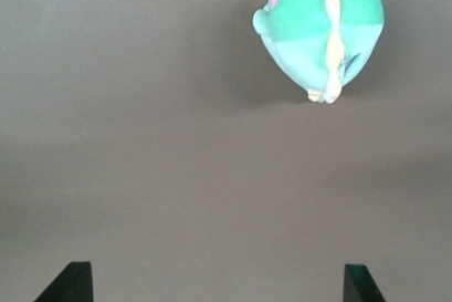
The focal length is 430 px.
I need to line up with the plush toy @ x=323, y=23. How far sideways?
Something like 7.3 centimeters to the right.

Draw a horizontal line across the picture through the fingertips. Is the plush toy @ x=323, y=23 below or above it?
The plush toy @ x=323, y=23 appears above the fingertips in the picture.

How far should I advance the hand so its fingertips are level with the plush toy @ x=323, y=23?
Roughly 20.5 centimeters.

